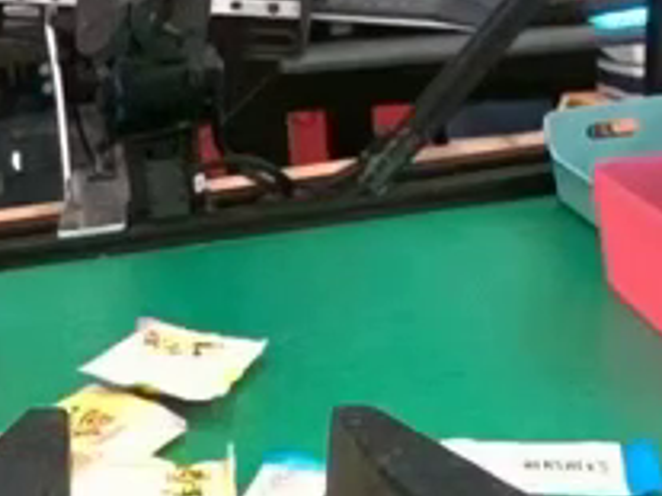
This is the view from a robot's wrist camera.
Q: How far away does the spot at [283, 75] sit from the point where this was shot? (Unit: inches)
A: 43.7 inches.
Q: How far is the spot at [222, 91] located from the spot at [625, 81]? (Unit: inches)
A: 17.7 inches.
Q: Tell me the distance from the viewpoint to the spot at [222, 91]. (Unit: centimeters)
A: 75.7 centimeters.
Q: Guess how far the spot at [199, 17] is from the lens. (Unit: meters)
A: 0.573 meters.
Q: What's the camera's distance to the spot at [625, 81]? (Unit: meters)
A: 1.050 meters.
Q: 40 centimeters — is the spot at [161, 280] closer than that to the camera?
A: No.
